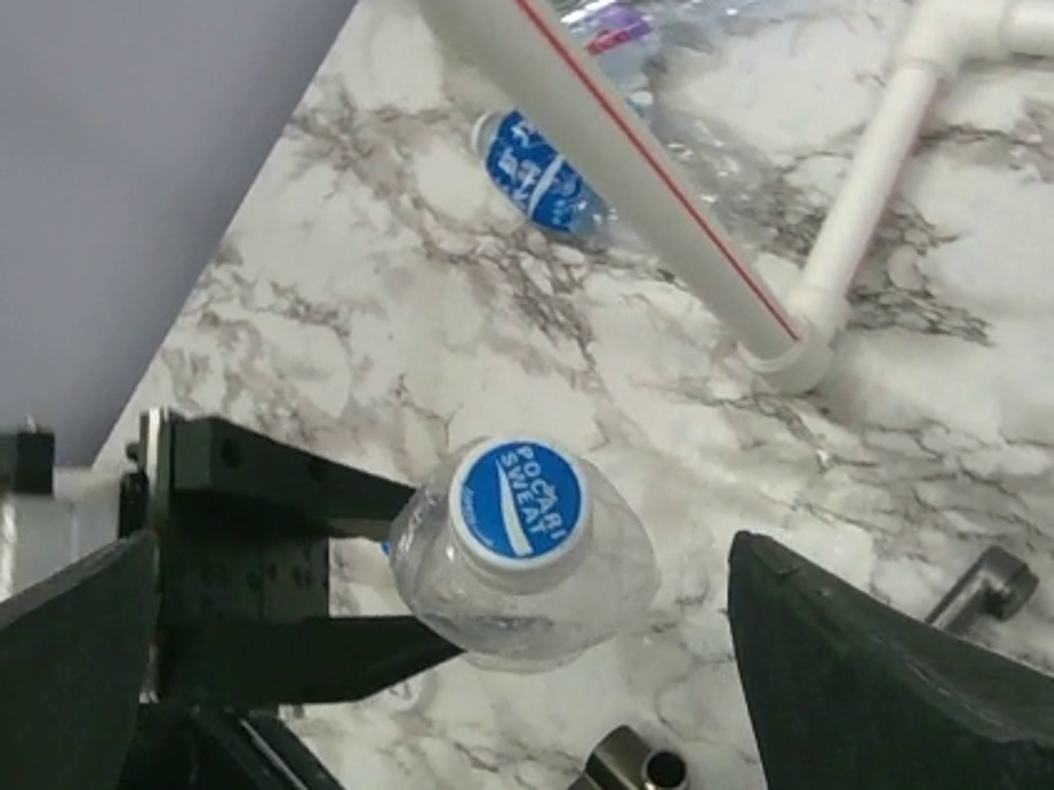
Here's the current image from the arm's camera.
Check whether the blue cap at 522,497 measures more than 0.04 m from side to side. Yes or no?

no

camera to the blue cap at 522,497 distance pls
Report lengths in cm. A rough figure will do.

20 cm

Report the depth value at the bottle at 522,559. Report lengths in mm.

194 mm

